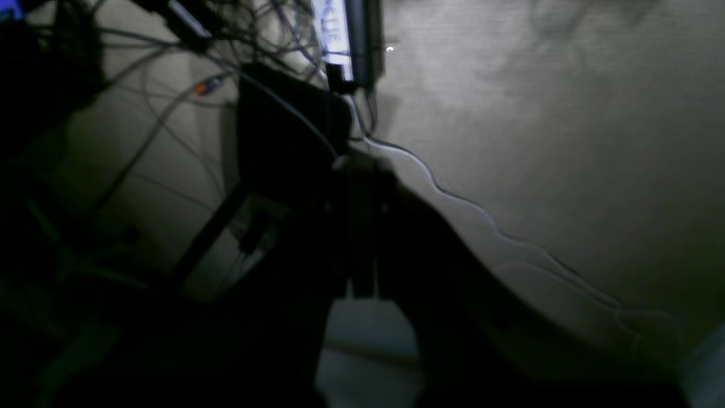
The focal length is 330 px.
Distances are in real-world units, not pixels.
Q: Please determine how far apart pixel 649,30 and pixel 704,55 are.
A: 9.7cm.
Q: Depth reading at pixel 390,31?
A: 58.8cm.
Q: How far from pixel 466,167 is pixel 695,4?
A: 41.8cm.
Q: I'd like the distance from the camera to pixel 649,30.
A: 48.9cm.
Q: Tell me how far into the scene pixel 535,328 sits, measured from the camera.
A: 5.6cm.
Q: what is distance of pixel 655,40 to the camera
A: 49.4cm.
